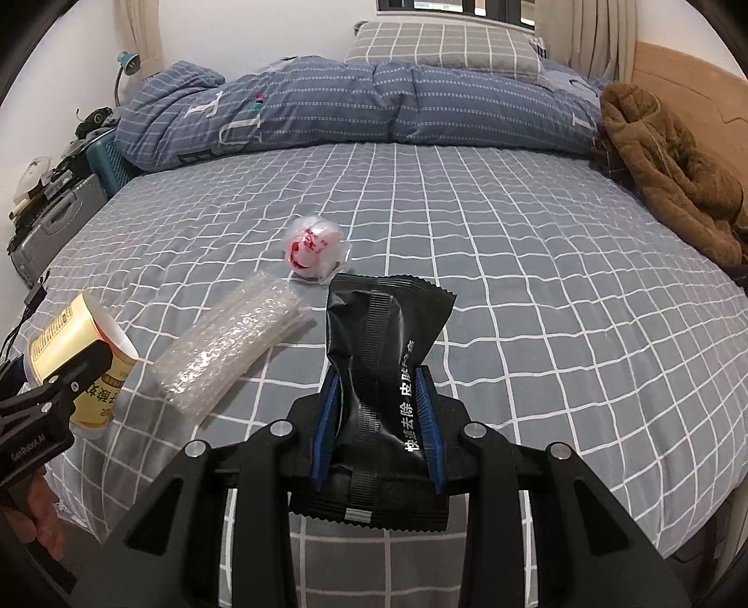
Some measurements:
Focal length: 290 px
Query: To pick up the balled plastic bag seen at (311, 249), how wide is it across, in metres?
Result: approx. 0.059 m
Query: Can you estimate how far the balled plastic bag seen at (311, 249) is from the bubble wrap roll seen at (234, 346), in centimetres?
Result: approx. 10.6 cm
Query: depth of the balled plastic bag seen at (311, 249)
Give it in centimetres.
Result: approx. 24.7 cm
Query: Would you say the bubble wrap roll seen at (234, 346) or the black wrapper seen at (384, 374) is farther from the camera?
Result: the bubble wrap roll
